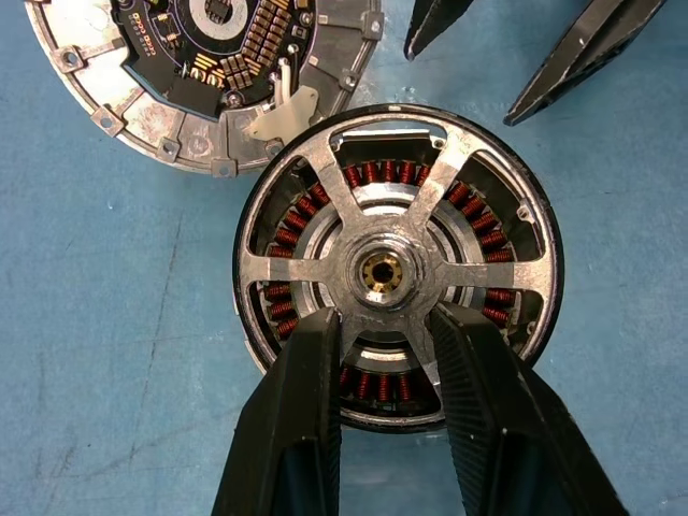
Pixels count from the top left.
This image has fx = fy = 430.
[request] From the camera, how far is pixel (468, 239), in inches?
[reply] 4.2 inches.
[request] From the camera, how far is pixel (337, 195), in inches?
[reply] 4.0 inches.
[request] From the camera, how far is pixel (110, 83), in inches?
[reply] 4.6 inches.
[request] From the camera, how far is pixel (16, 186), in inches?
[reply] 7.2 inches.
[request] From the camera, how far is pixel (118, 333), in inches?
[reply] 6.7 inches.
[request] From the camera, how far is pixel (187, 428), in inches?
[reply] 6.4 inches.
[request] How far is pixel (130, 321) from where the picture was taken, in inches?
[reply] Looks like 6.7 inches.
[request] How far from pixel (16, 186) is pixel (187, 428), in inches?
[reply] About 5.1 inches, straight-line.
